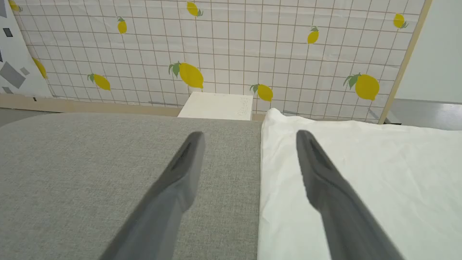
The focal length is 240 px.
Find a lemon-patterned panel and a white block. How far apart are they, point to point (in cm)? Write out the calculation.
Lemon-patterned panel: pixel (223, 28), depth ≈ 73.0 cm
White block: pixel (216, 104), depth ≈ 80.1 cm
Offset across the image ≈ 23.2 cm
Depth offset = 80.1 − 73.0 = 7.1 cm
Distance = √(offset across the image² + depth offset²) = √(23.2² + 7.1²) = 24.3 cm
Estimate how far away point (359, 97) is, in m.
0.82
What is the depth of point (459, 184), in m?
0.23
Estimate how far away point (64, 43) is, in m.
0.81
